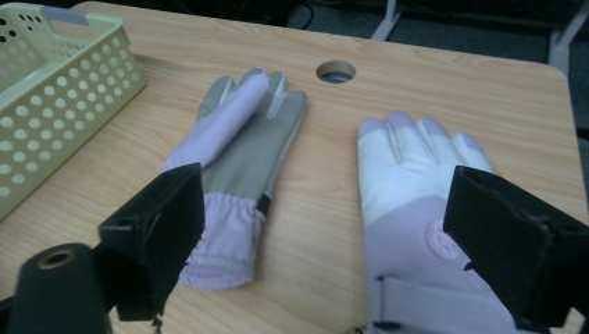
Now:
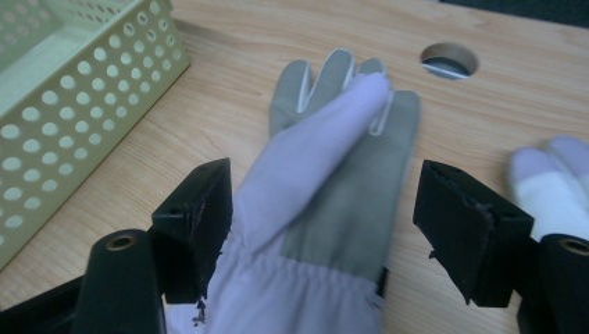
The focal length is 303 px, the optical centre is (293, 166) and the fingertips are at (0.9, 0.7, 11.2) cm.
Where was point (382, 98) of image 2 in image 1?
[264, 89]
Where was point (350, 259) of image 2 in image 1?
[240, 189]
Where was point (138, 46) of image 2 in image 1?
[103, 69]
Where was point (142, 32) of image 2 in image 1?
[106, 59]
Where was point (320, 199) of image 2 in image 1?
[226, 156]
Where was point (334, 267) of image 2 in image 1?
[228, 193]
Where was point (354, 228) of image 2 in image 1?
[245, 172]
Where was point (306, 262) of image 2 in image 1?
[210, 191]
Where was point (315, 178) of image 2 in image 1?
[218, 140]
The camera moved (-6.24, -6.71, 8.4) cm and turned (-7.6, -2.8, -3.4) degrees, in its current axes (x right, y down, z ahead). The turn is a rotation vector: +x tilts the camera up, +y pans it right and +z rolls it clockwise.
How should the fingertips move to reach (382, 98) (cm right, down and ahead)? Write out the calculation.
Match in image 1: (264, 89)
Lens distortion: small
Corrected for the turn = (264, 89) rotated by (7.6, 2.8, 3.4) degrees = (284, 44)
Parallax in x = 284 - 382 = -98 px
Pixels from centre = 284 - 293 = -9 px
Depth = (focal length * move right - pixels from centre * move ahead) / parallax = (303 * (-6.24) - (-9) * 8.4) / (-98) = (-1890.72 - (-75.6)) / (-98) = -1815.12 / (-98) = 18.5 cm
Right of the camera = (x - centre x) * depth / focal length = (382 - 293) * 18.5 / 303 = 5.4 cm
Down from the camera = (y - centre y) * depth / focal length = (98 - 166) * 18.5 / 303 = -4.2 cm
From the fingertips = (right, down, depth) - fingertips = (5.4, -4.2, 18.5) - (0.9, 0.7, 11.2) = (4.5, -4.9, 7.3) cm
Between the fingers? no
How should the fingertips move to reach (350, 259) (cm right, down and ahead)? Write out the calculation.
Match in image 1: (240, 189)
Lens distortion: small
Corrected for the turn = (240, 189) rotated by (7.6, 2.8, 3.4) degrees = (255, 146)
Parallax in y = 146 - 259 = -113 px
Pixels from centre = 146 - 166 = -20 px
Depth = (focal length * move down - pixels from centre * move ahead) / parallax = (303 * (-6.71) - (-20) * 8.4) / (-113) = (-2033.13 - (-168)) / (-113) = -1865.13 / (-113) = 16.5 cm
Right of the camera = (x - centre x) * depth / focal length = (350 - 293) * 16.5 / 303 = 3.1 cm
Down from the camera = (y - centre y) * depth / focal length = (259 - 166) * 16.5 / 303 = 5.1 cm
From the fingertips = (right, down, depth) - fingertips = (3.1, 5.1, 16.5) - (0.9, 0.7, 11.2) = (2.2, 4.4, 5.3) cm
Between the fingers? no
